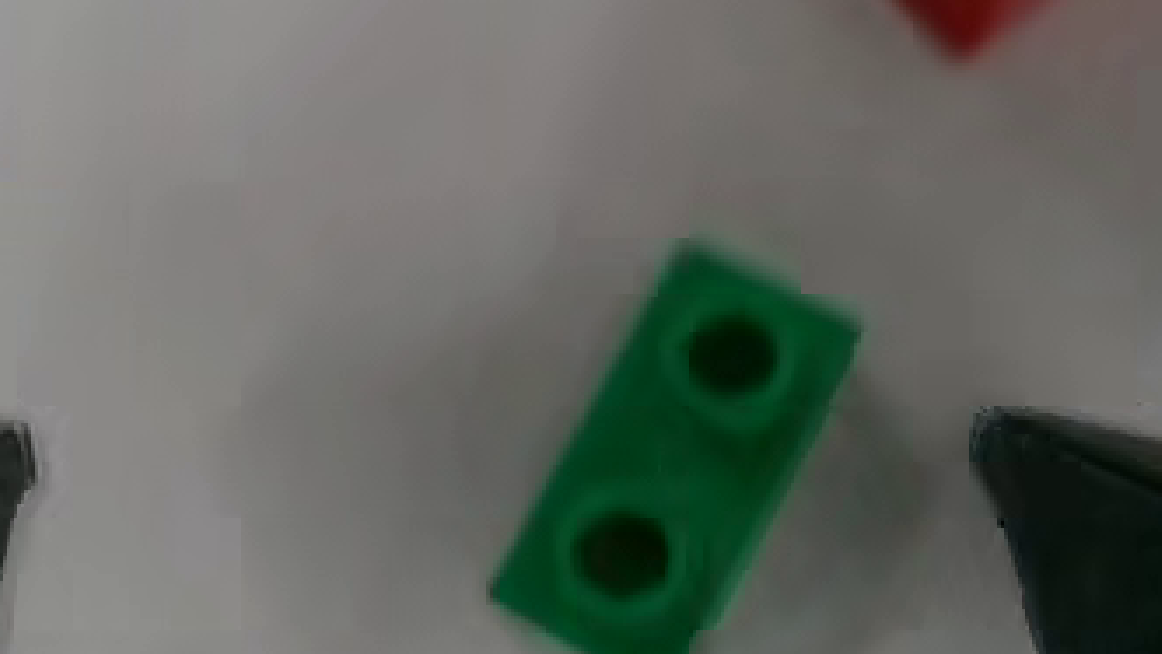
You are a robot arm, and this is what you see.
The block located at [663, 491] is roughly 1.6 centimetres across.
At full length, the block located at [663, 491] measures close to 3.2 centimetres.
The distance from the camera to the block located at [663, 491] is 10.6 centimetres.
